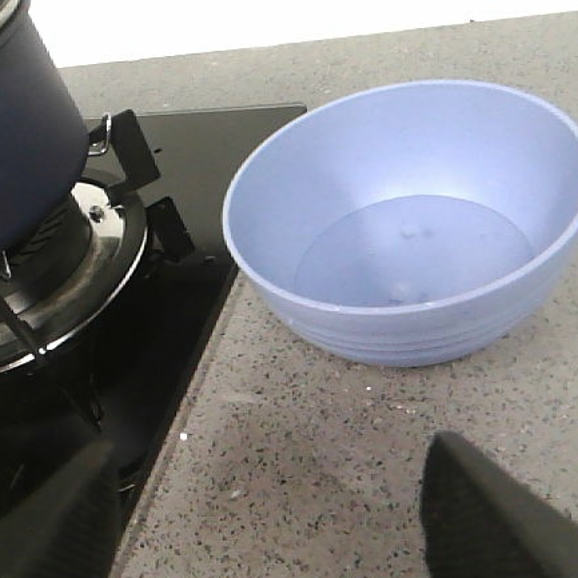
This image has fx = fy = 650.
**Question:** How far off is the bowl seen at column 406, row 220 from whoever took this picture (metres)? Digits only.
**Answer:** 0.331

**Question:** In which direction and by how much should the end effector translate sideways to align with the bowl (metres)?
**Answer:** right by 0.069

